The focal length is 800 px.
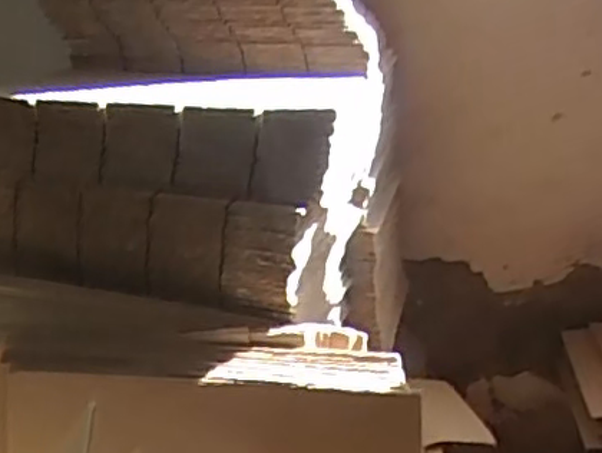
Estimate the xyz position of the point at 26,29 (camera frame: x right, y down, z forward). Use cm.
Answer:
(-25.9, -18.7, 72.5)

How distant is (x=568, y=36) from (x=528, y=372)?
392 mm

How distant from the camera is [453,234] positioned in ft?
3.099

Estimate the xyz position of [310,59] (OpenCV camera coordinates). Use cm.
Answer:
(0.7, -14.3, 68.6)

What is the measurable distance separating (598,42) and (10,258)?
24.53 inches

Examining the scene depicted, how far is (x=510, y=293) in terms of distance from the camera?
0.957m

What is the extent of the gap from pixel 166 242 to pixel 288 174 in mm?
100

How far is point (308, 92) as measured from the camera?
687 mm

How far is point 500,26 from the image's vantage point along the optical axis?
83.9 cm

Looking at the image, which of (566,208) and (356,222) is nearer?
(356,222)

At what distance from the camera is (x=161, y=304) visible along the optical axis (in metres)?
0.566

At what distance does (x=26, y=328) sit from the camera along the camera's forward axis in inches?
22.03

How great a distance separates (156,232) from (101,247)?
47 mm

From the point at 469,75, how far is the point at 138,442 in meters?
0.531

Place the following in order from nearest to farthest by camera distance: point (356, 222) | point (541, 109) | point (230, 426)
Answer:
point (230, 426), point (356, 222), point (541, 109)

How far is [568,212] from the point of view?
91.8cm

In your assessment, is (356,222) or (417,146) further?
(417,146)

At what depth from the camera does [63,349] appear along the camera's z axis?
0.546m

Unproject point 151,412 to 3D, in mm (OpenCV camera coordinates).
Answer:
(-102, 126, 535)

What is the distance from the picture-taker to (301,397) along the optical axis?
20.46 inches

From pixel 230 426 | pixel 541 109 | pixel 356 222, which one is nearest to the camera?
pixel 230 426

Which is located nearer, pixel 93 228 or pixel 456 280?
pixel 93 228

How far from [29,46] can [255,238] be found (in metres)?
0.354
